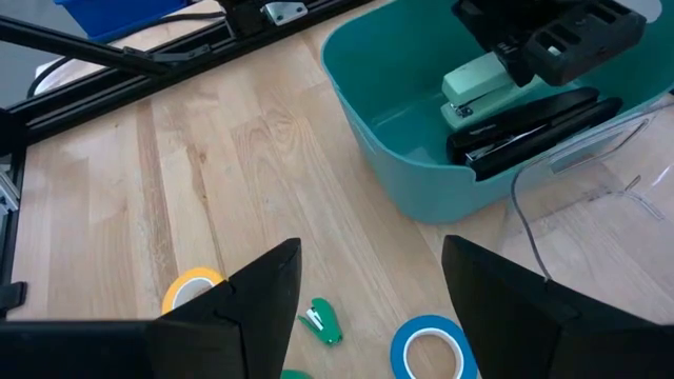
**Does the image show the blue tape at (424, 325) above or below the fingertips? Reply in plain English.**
In the image, the blue tape at (424, 325) is below the fingertips.

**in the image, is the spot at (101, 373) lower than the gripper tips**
Yes.

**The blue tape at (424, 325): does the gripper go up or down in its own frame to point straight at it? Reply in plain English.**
To aim directly at the blue tape at (424, 325), the end effector must shift, in its own frame, down.

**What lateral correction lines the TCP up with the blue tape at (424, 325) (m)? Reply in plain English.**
The TCP must translate sideways to align with the blue tape at (424, 325), by 0.055 m to the right.

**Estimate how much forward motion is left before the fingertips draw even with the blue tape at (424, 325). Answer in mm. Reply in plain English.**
The gripper's remaining advance to be level with the blue tape at (424, 325) is 114 mm.

